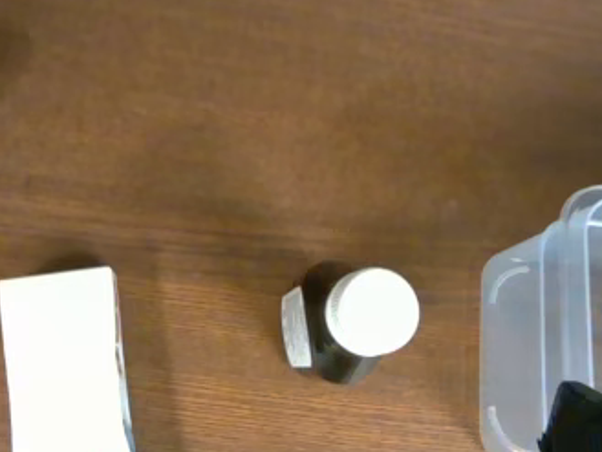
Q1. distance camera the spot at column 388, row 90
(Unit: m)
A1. 0.359

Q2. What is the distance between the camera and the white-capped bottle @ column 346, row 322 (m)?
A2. 0.207

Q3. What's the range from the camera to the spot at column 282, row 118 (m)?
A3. 0.342

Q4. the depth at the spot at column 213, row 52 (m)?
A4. 0.344

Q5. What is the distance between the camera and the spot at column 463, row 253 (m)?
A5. 0.342

